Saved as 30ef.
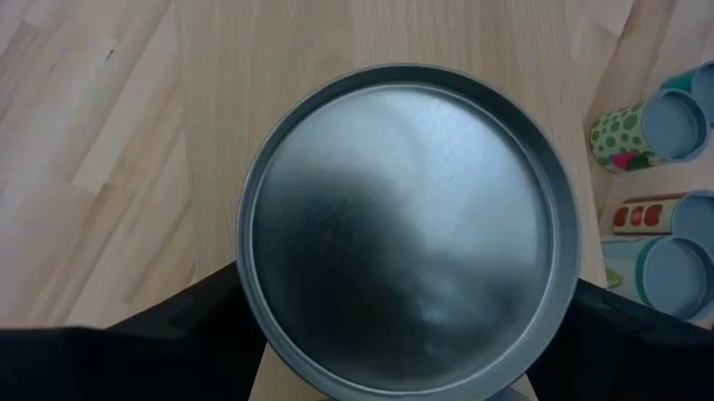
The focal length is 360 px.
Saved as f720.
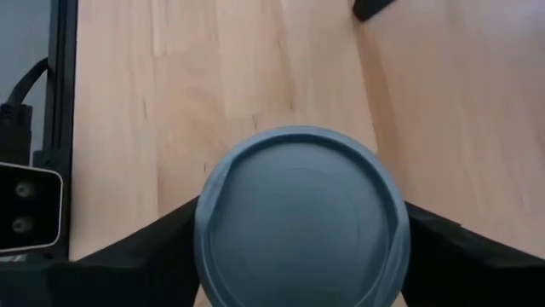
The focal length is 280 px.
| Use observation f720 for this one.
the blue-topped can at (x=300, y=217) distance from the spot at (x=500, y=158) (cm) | 15.4 |
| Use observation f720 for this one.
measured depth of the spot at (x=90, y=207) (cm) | 16.9 |
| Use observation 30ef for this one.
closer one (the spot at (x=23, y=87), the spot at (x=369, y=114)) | spot at (x=369, y=114) |
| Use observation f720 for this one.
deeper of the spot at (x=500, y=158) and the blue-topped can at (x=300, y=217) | spot at (x=500, y=158) |
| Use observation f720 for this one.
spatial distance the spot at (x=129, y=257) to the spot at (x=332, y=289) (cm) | 5.5 |
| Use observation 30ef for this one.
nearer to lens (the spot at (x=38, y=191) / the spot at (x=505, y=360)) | spot at (x=505, y=360) |
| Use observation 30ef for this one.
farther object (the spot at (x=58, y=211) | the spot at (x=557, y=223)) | spot at (x=58, y=211) |
